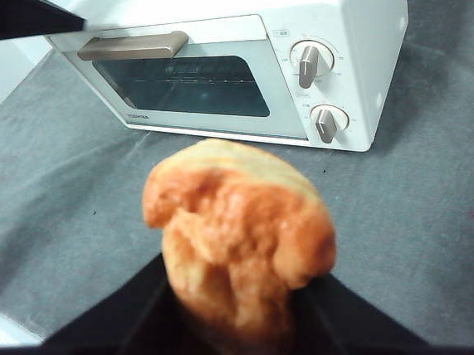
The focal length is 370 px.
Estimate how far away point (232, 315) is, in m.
0.080
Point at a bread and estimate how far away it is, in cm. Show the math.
Position in the image: (249, 232)
Edges: (169, 280), (326, 208)
Size in the image = sqrt((326 - 169)^2 + (280 - 208)^2) = 173 px
Actual size: about 3.9 cm
Depth = focal length * actual size / size in the image = 370 * 3.9 / 173 = 8.3 cm
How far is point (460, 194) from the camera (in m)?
0.346
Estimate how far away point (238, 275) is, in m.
0.080
